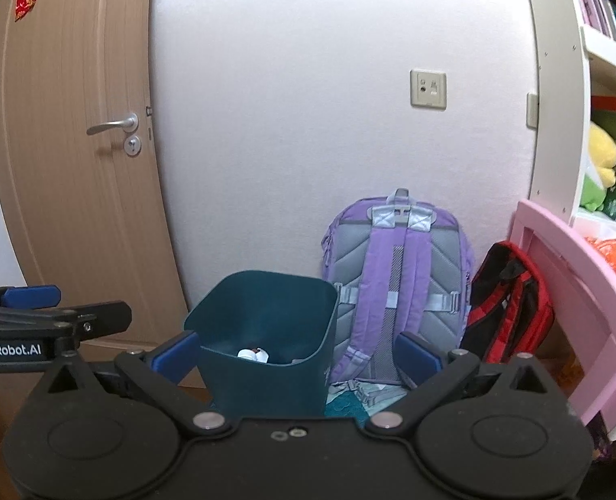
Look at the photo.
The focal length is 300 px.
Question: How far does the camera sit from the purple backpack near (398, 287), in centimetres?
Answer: 59.9 centimetres

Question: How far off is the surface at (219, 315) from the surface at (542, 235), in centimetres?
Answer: 64.3 centimetres

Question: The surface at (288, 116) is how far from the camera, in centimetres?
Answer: 65.1 centimetres

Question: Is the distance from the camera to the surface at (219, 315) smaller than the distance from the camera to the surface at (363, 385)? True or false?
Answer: True

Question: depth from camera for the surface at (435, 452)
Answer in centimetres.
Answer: 4.2 centimetres

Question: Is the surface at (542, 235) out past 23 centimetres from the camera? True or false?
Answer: True

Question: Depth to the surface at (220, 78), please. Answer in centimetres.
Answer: 63.6 centimetres

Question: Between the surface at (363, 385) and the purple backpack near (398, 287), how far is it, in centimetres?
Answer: 23.5 centimetres

